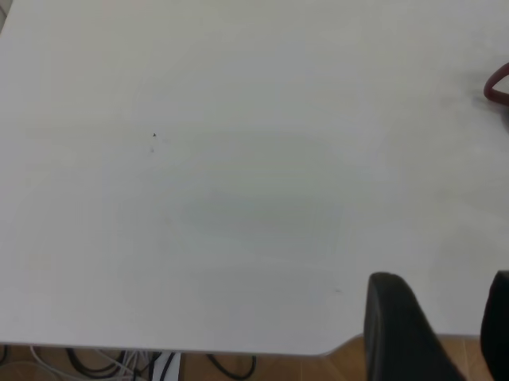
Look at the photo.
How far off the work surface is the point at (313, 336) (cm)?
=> It's 0.0 centimetres up.
